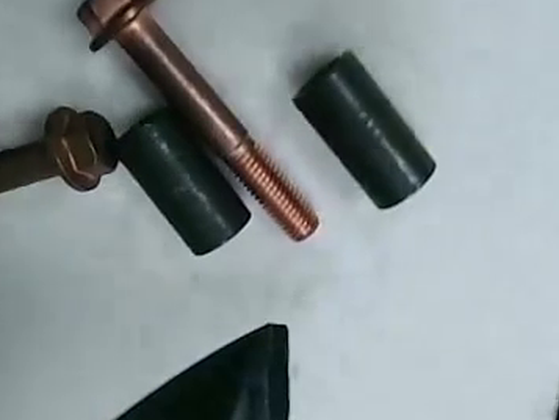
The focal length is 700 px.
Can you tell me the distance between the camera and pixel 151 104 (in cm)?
17.5

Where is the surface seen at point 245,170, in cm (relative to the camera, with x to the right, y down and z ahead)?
(-0.8, -0.9, 16.5)

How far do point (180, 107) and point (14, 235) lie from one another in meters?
0.064

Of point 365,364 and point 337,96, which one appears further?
point 365,364

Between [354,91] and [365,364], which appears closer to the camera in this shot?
[354,91]

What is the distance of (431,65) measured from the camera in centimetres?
16.4

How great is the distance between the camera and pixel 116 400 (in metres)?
0.208

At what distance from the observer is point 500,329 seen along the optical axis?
0.186 metres

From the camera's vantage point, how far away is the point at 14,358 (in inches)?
8.10

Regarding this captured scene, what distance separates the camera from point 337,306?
19.0 centimetres

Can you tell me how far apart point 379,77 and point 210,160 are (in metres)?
0.044

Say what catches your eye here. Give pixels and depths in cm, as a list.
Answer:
- bolt (198, 101): 16.0 cm

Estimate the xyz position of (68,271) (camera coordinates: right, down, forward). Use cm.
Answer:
(-5.7, 1.7, 19.4)

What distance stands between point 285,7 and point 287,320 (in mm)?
82

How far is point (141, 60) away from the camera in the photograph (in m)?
0.158

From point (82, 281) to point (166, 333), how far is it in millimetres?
27

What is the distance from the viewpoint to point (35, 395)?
20.9 centimetres
